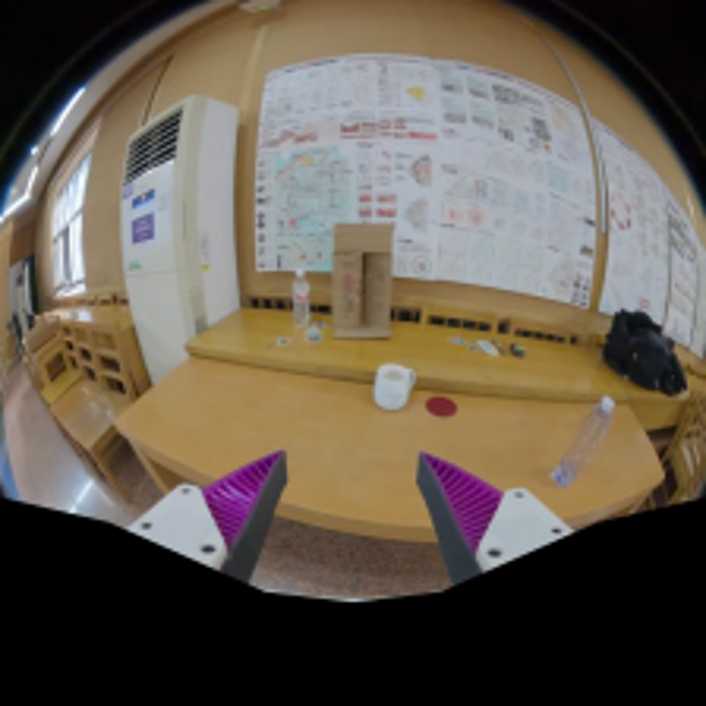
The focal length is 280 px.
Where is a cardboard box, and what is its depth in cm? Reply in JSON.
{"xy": [360, 282], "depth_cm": 98.8}
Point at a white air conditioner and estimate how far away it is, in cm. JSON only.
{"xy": [181, 171], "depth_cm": 70.2}
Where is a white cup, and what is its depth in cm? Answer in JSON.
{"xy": [392, 382], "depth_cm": 66.9}
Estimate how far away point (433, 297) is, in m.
1.165
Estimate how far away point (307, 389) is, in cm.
79.0
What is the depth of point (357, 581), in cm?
81.0
